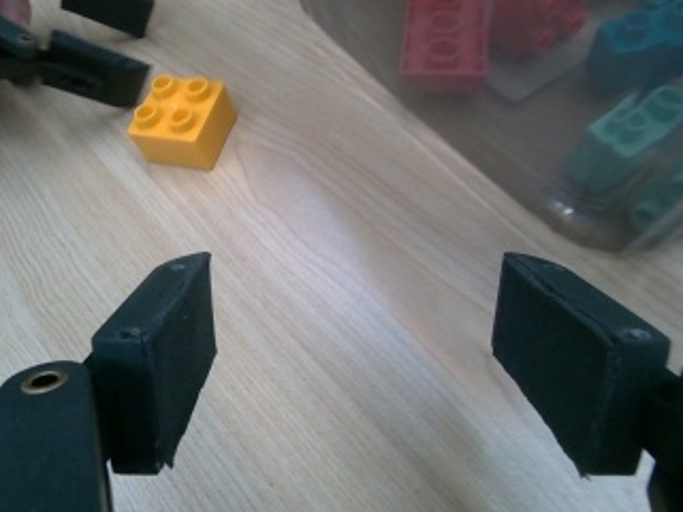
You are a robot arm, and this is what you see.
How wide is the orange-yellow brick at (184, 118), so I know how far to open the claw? 38 millimetres
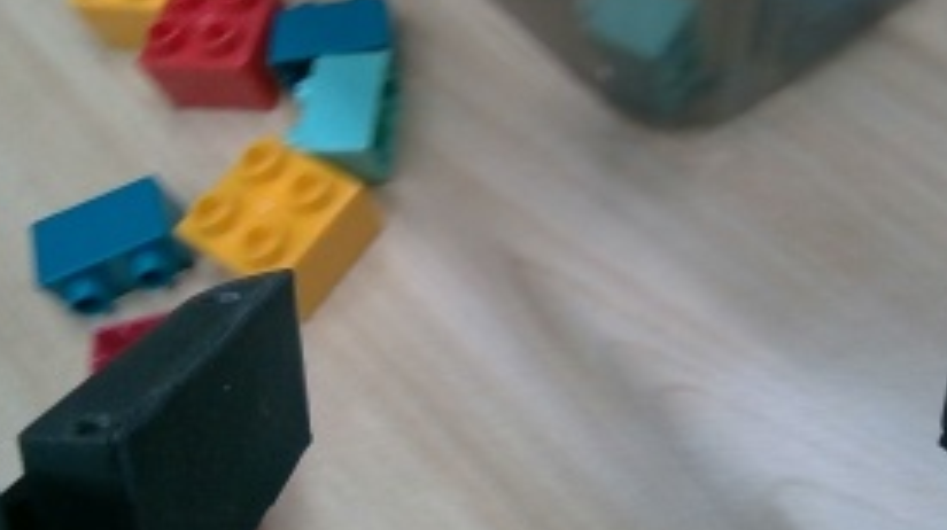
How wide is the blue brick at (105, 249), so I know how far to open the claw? 32 millimetres
